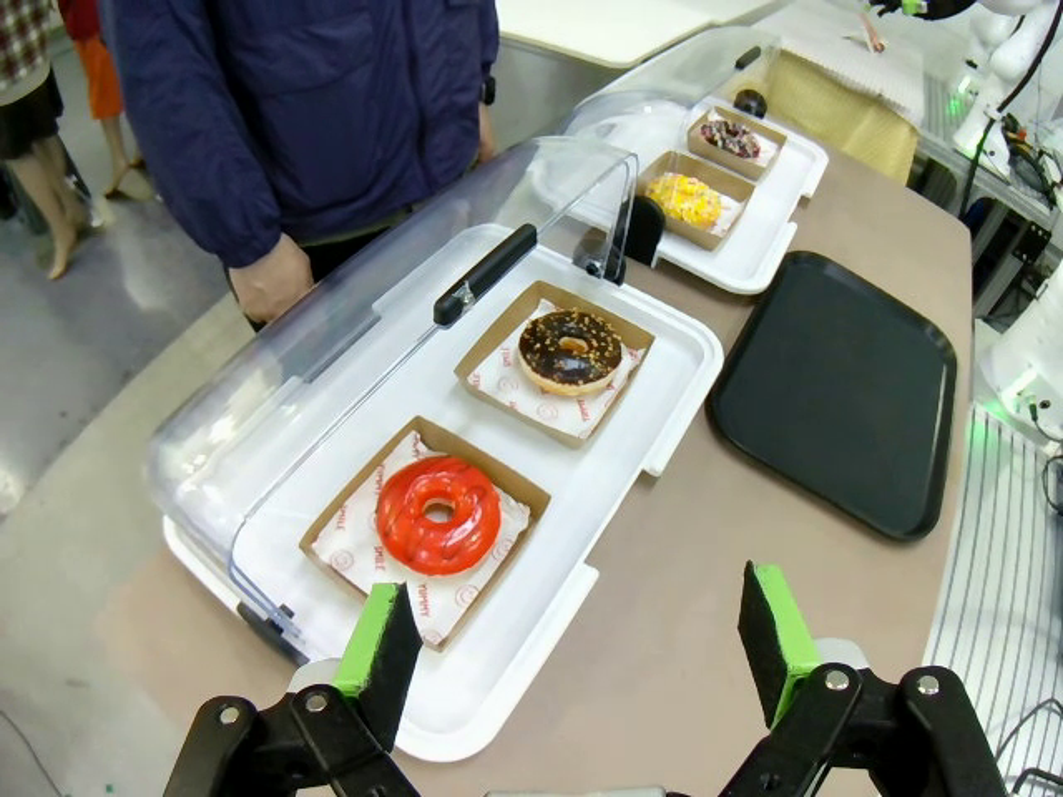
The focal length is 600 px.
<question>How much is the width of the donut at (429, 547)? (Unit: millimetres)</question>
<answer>about 89 mm</answer>
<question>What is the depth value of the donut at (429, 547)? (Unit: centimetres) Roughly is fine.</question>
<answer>about 41 cm</answer>
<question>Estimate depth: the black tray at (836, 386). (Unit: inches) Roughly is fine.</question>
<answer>about 23 in</answer>
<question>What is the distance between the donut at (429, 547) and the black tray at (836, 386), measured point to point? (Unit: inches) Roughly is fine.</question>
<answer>about 18 in</answer>
